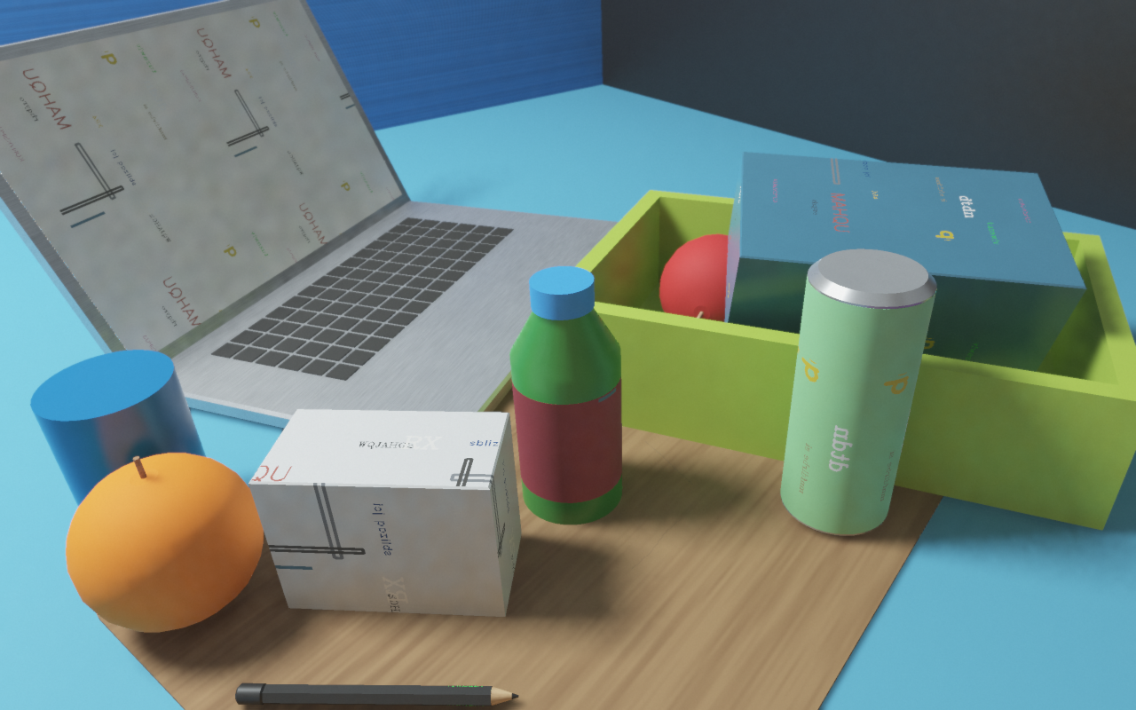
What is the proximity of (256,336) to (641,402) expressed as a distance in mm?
288

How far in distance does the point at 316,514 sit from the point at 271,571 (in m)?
0.08

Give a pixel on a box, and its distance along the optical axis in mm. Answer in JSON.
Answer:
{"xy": [392, 511], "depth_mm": 331}

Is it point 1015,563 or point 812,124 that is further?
point 812,124

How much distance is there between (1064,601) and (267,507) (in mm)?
353

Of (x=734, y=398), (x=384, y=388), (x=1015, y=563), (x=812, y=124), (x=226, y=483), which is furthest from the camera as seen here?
(x=812, y=124)

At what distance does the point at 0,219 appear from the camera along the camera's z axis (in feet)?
2.78

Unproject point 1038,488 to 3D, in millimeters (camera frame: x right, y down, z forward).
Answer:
(232, 66, 392)

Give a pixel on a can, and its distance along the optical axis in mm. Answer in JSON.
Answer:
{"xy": [854, 387], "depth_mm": 345}

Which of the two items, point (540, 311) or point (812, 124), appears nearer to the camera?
point (540, 311)

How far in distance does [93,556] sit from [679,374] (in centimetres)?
29.1

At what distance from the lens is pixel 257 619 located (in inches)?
14.33

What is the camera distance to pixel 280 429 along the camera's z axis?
19.49 inches

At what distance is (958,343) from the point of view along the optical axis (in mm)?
424

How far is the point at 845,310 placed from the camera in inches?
13.00

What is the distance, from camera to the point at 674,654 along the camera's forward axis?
0.34 metres

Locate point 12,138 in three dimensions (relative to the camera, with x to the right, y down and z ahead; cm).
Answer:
(-34.2, -13.3, 48.9)

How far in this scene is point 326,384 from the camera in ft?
1.68

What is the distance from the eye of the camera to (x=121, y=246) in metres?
0.53
